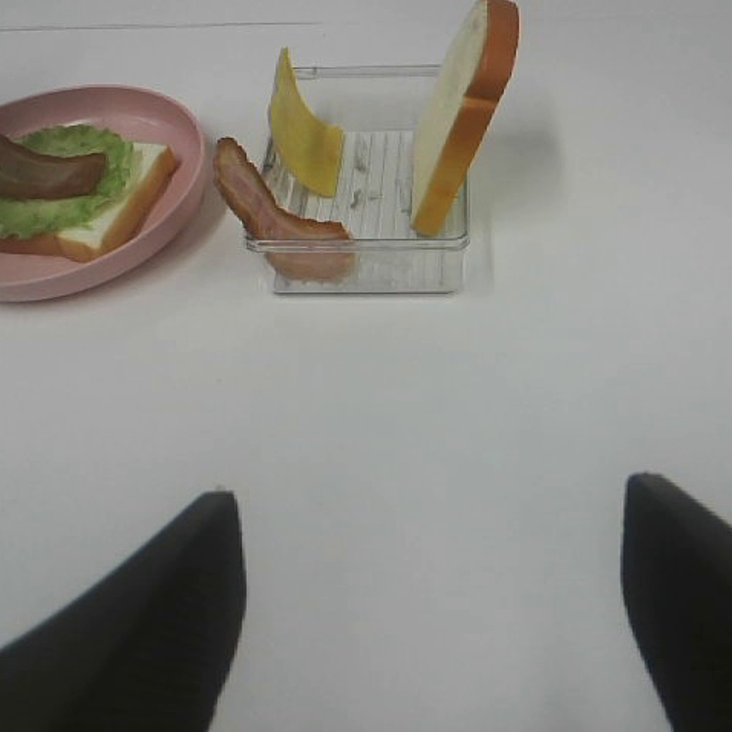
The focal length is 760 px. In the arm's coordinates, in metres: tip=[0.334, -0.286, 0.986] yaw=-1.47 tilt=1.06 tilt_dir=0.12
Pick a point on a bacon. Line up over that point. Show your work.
Bacon: at (245, 192)
Where the gripper would land: below the picture
Error right in the picture ~ -0.100 m
Error up in the picture ~ 0.295 m
Picture right, in the arm's axes = (cos(yaw), sin(yaw)) = (cos(-1.47), sin(-1.47)) = (0.101, -0.995)
Picture up, in the arm's axes = (-sin(yaw), cos(yaw)) = (0.995, 0.101)
Move = error right * picture right + error up * picture up = -0.100 * (0.101, -0.995) + 0.295 * (0.995, 0.101) = (0.283, 0.129) m
New position = tip + move = (0.334, -0.286) + (0.283, 0.129) = (0.617, -0.157) m
Distance to move = sqrt(0.283**2 + 0.129**2) = 0.311 m
Lined up to begin with (within 0.02 m)? 0.311 >= 0.02, so no
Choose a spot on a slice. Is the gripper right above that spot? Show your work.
Slice: at (480, 58)
Where the gripper would land: below the picture
Error right in the picture ~ 0.033 m
Error up in the picture ~ 0.314 m
Picture right, in the arm's axes = (cos(yaw), sin(yaw)) = (cos(-1.47), sin(-1.47)) = (0.101, -0.995)
Picture up, in the arm's axes = (-sin(yaw), cos(yaw)) = (0.995, 0.101)
Move = error right * picture right + error up * picture up = 0.033 * (0.101, -0.995) + 0.314 * (0.995, 0.101) = (0.316, -0.001) m
New position = tip + move = (0.334, -0.286) + (0.316, -0.001) = (0.650, -0.287) m
Distance to move = sqrt(0.316**2 + (-0.001)**2) = 0.316 m
Lined up (within 0.02 m)? 0.316 >= 0.02, so no
